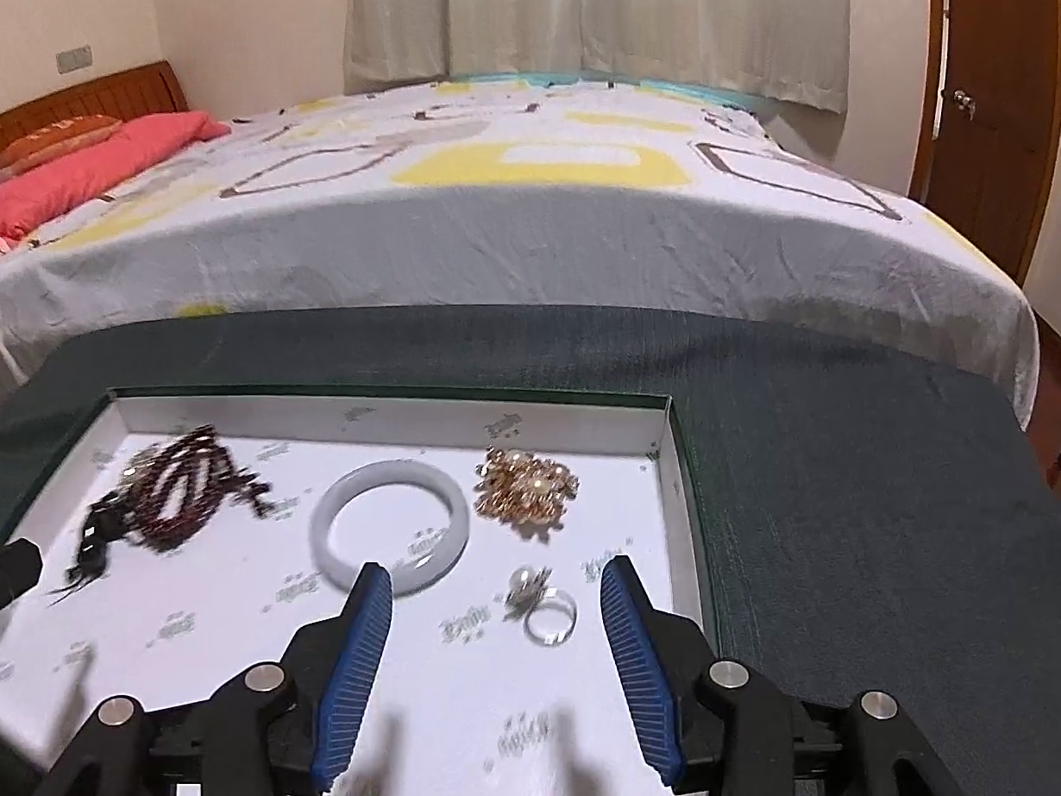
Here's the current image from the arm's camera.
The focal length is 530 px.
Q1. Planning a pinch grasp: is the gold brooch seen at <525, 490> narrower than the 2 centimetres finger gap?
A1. No

